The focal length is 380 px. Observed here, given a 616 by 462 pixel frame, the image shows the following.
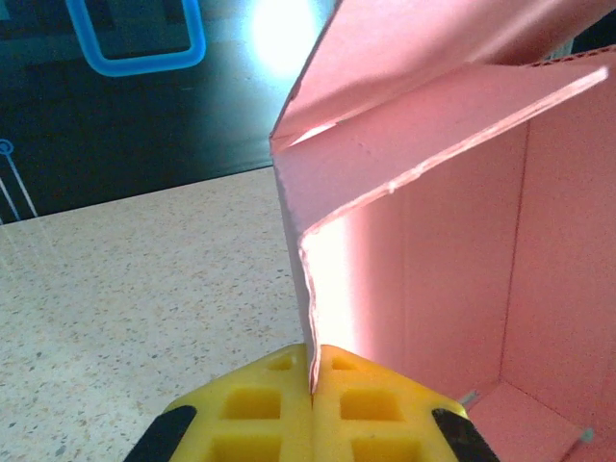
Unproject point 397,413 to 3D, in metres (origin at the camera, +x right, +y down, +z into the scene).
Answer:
(0.016, 0.032, 0.065)

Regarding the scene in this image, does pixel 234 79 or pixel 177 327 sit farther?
pixel 234 79

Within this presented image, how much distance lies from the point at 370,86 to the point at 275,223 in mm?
298

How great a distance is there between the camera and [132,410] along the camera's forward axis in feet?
0.646

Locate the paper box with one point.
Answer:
[462,250]

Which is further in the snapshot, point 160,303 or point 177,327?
point 160,303

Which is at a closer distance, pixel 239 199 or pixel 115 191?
pixel 239 199

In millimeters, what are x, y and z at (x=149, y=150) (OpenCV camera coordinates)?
(-198, -100, 468)

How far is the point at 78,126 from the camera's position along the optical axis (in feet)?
1.412

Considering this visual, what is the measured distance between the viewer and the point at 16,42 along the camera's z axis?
38.3 cm

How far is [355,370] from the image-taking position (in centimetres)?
7.7

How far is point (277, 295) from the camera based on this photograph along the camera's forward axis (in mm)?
273

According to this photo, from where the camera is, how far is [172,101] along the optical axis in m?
0.456

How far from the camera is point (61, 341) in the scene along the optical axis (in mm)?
250

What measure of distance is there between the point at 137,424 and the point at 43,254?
0.837 ft

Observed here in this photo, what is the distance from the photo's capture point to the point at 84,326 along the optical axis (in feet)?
0.855

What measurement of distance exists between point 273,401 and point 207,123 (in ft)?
1.511

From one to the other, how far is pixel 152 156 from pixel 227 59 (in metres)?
0.153
